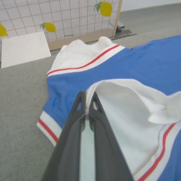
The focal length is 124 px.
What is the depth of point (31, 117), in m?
0.17
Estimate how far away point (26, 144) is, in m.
0.15
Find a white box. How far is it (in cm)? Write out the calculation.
Location: (25, 49)
Edge pixels: (1, 53), (47, 43)
Span in pixels = √((47 − 1)² + (53 − 43)²) = 47 px
True span ≈ 20.6 cm
Distance from the camera = focal length × true span / span in pixels = 124 × 20.6 / 47 = 54.3 cm
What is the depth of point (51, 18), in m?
0.59
